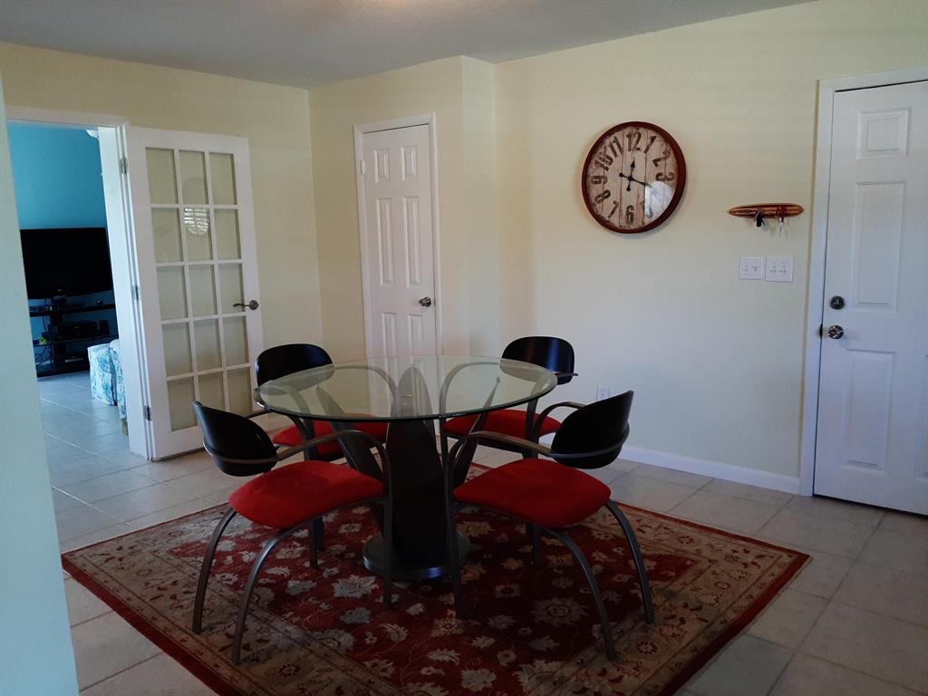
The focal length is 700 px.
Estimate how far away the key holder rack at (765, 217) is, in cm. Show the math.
Edges: (727, 212), (803, 212)
Real size: about 37.5 cm
Size in the image = 803 - 727 = 76 px
Depth = focal length * real size / size in the image = 700 * 37.5 / 76 = 345.4 cm
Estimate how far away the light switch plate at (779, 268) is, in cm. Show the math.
Edges: (765, 269), (793, 269)
Real size: about 14.2 cm
Size in the image = 793 - 765 = 28 px
Depth = focal length * real size / size in the image = 700 * 14.2 / 28 = 355.0 cm
